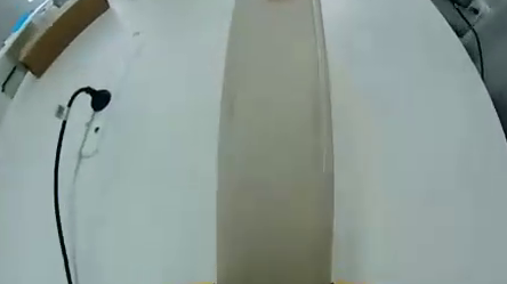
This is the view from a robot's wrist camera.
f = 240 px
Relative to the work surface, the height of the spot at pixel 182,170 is 0.0 centimetres.
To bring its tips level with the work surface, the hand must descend 8.1 centimetres.
